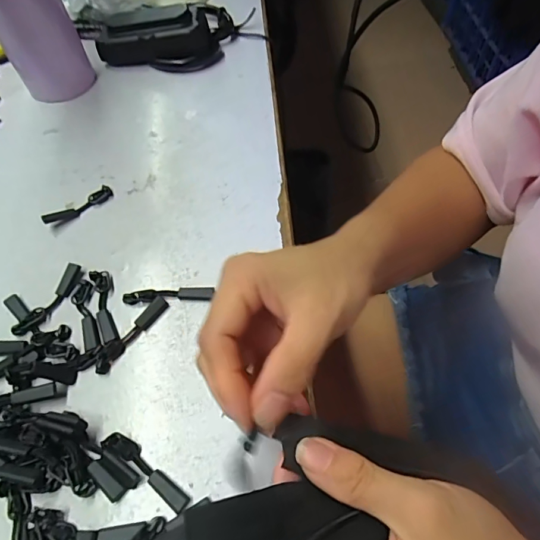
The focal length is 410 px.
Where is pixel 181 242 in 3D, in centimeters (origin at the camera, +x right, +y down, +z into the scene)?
(-6.5, -2.0, 29.8)

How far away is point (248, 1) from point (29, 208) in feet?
1.179

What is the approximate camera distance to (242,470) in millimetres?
217

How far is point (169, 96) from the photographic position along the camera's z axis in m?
0.383

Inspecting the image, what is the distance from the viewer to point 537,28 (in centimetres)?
116.3

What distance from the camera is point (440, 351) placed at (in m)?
0.355

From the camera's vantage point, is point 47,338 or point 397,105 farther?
point 397,105

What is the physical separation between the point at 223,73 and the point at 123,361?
0.294 meters

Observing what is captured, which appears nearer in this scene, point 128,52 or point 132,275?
point 132,275

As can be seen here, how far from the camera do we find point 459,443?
0.321m

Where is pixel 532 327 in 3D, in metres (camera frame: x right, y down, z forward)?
(0.146, 0.032, 0.227)

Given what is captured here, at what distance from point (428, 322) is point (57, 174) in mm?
347

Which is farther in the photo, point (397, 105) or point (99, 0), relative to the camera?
point (397, 105)

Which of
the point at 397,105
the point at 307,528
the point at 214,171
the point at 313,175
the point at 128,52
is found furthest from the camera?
the point at 397,105

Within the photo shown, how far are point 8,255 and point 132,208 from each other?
0.314ft

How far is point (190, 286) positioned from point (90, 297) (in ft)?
0.221

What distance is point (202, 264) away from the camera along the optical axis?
28.5 cm

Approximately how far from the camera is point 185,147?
1.145ft

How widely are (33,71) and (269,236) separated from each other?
274 mm

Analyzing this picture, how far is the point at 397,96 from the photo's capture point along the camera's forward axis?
1.739 meters

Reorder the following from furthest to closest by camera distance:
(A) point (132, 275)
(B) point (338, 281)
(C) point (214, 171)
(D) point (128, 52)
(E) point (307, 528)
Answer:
(D) point (128, 52) → (C) point (214, 171) → (A) point (132, 275) → (B) point (338, 281) → (E) point (307, 528)

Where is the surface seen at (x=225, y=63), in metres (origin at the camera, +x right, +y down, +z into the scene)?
(-0.045, -0.206, 0.408)

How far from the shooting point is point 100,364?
0.812 feet
